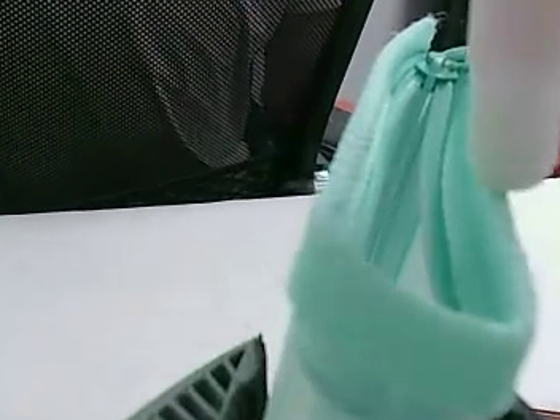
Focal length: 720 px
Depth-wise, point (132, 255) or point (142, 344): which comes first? Point (142, 344)
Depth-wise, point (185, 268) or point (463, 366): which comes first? Point (463, 366)
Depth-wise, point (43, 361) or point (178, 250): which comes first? Point (43, 361)
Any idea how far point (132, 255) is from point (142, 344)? About 8.2 centimetres
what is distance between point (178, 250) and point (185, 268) About 2.0 centimetres
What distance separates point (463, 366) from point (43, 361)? About 30.9 centimetres
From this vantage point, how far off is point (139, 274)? About 41.8 centimetres
